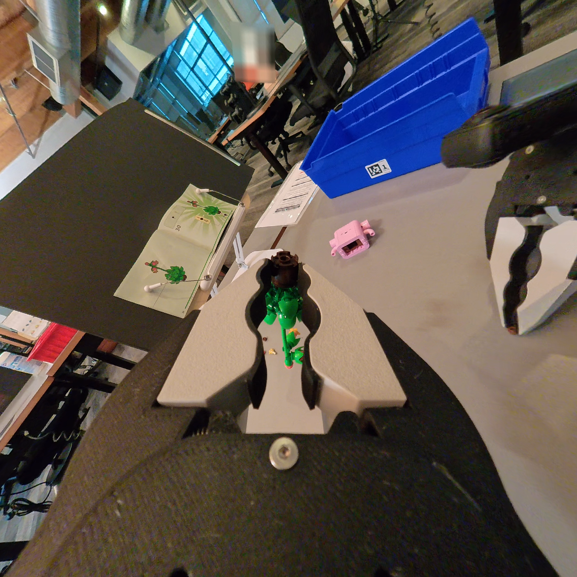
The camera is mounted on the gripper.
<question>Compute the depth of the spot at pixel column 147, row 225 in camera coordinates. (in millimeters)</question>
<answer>In camera coordinates, the spot at pixel column 147, row 225 has a depth of 412 millimeters.</answer>
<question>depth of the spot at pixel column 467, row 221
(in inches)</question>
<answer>The camera sees the spot at pixel column 467, row 221 at a depth of 12.5 inches.</answer>
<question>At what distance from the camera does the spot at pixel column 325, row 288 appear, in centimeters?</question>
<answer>From the viewpoint of this photo, the spot at pixel column 325, row 288 is 10.9 centimeters away.</answer>
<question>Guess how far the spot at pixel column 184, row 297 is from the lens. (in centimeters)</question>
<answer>Relative to the camera, the spot at pixel column 184, row 297 sits at a depth of 39.3 centimeters.</answer>
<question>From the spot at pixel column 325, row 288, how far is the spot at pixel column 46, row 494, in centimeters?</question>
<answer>A straight line from the spot at pixel column 325, row 288 to the spot at pixel column 46, row 494 would be 374.3 centimeters long.</answer>
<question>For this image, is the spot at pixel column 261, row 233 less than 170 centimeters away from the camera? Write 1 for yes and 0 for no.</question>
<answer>1</answer>
